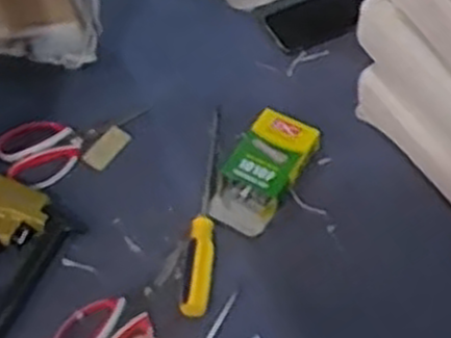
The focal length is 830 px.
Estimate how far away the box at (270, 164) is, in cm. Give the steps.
Opposite edges: (296, 119), (226, 226)
Physical size parallel to the image plane ≈ 15.5 cm
Size in pixels = √((296 − 226)² + (226 − 119)²) = 128 px
Depth = focal length × physical size ÷ size in pixels = 830 × 15.5 ÷ 128 = 100.5 cm
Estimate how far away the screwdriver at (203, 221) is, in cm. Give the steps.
Opposite edges: (219, 111), (192, 319)
Physical size parallel to the image plane ≈ 24.9 cm
Size in pixels = √((219 − 192)² + (319 − 111)²) = 210 px
Depth = focal length × physical size ÷ size in pixels = 830 × 24.9 ÷ 210 = 98.4 cm
